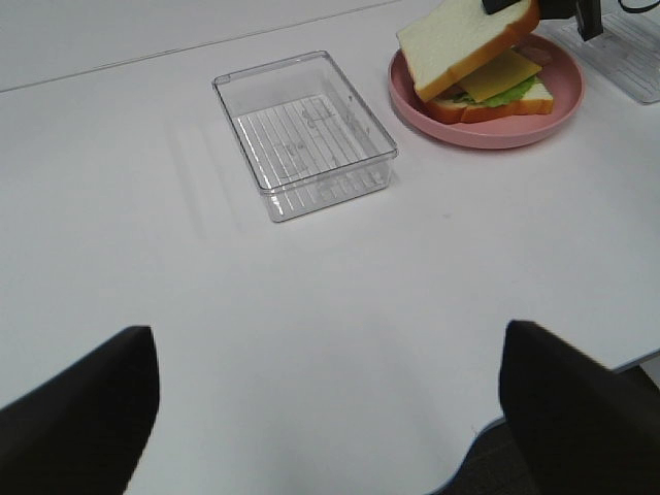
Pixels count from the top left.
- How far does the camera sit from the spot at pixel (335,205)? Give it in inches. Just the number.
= 19.1
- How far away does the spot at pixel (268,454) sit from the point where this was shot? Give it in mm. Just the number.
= 341
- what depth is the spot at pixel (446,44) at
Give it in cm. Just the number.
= 52.0
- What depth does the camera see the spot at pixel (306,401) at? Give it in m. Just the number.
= 0.363
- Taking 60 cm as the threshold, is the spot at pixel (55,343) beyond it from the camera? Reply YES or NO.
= NO
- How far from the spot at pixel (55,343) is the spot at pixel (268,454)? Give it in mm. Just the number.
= 194
